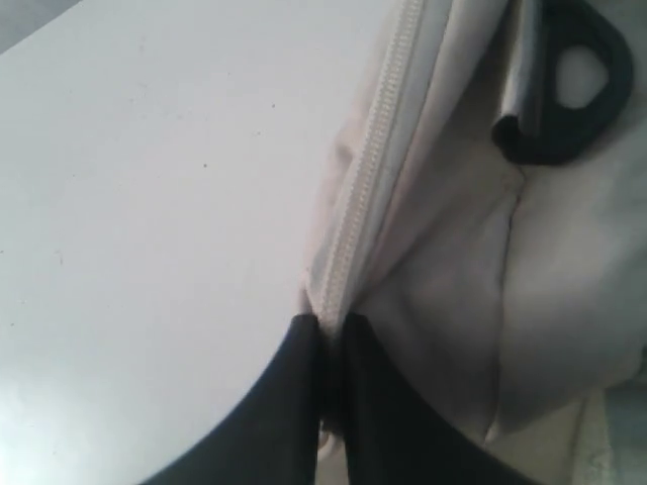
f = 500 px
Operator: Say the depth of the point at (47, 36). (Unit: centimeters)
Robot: 55.0 cm
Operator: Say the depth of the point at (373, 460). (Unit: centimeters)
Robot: 6.5 cm
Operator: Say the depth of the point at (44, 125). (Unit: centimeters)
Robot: 49.6 cm
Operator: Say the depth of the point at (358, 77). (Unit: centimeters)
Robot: 35.3 cm
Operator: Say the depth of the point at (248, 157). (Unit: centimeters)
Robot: 37.1 cm
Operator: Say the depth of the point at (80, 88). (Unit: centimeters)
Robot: 49.1 cm
